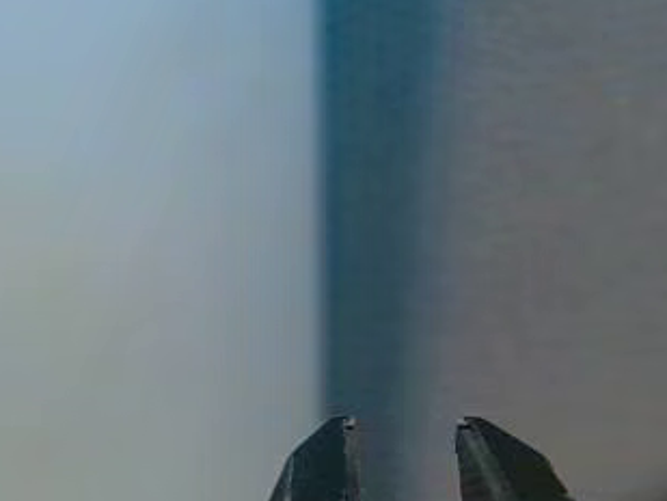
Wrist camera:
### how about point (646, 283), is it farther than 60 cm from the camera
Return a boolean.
False

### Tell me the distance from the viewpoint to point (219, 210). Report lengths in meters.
About 0.384 m

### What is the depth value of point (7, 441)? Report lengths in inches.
About 15.5 in

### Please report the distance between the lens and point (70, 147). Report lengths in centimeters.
About 33.8 cm

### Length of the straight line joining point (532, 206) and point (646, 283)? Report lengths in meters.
About 0.094 m

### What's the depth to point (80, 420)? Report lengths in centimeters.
About 40.7 cm

